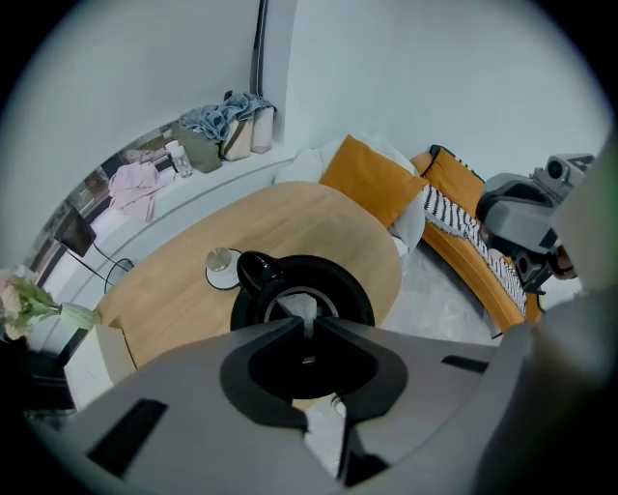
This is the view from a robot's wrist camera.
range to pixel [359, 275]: 31.6 cm
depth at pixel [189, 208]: 56.4 cm
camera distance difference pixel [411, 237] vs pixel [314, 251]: 30.0 cm
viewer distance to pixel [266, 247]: 31.9 cm
